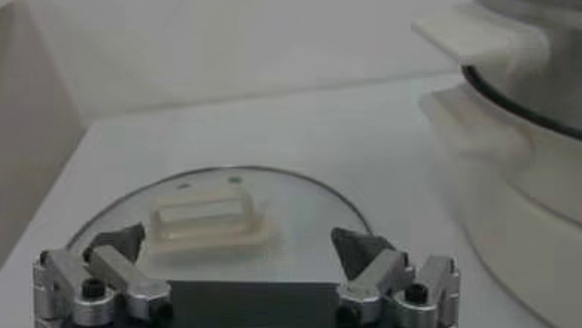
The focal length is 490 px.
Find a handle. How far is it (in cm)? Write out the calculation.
Position in the image: (483, 39)
Edge pixels: (426, 19), (545, 63)
Size in pixels = sqrt((545 - 426)^2 + (63 - 19)^2) = 127 px
Actual size ≈ 7.4 cm
Depth = focal length * actual size / size in pixels = 490 * 7.4 / 127 = 28.6 cm
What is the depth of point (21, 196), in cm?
81.9
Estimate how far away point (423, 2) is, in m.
0.651
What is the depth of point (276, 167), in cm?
53.6
